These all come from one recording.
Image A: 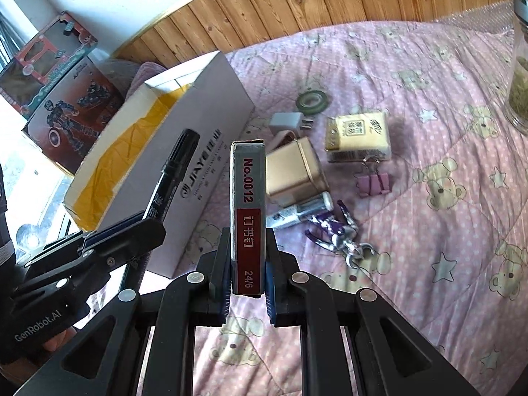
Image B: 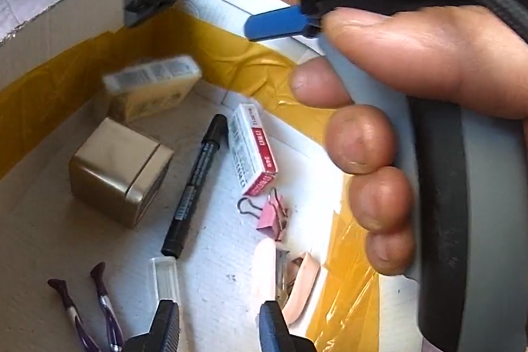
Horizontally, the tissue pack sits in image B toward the left.
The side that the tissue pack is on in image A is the right.
